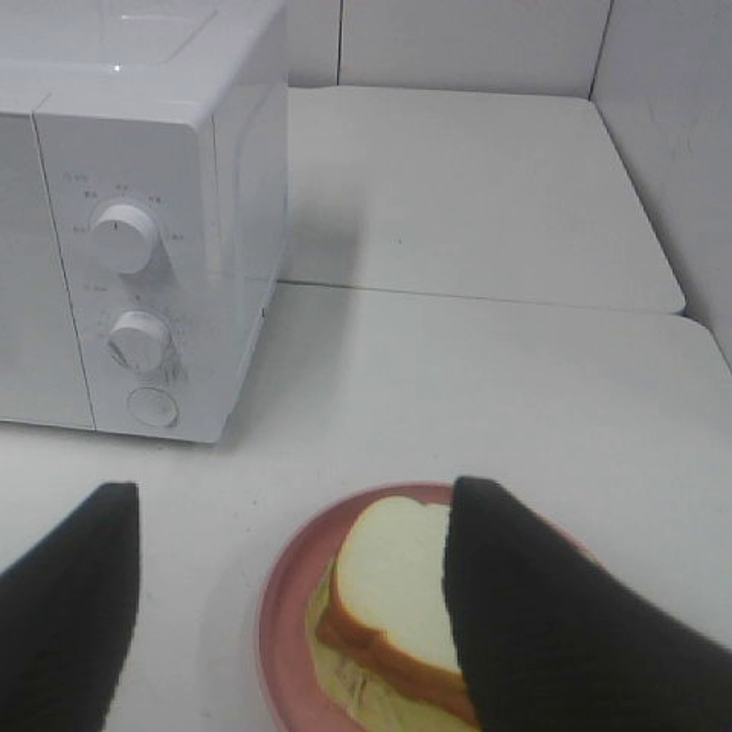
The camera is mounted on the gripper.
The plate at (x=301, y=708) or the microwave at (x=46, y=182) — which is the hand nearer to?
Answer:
That would be the plate.
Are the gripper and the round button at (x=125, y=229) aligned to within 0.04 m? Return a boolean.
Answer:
false
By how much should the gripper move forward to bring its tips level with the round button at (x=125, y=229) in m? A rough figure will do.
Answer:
0.32 m.
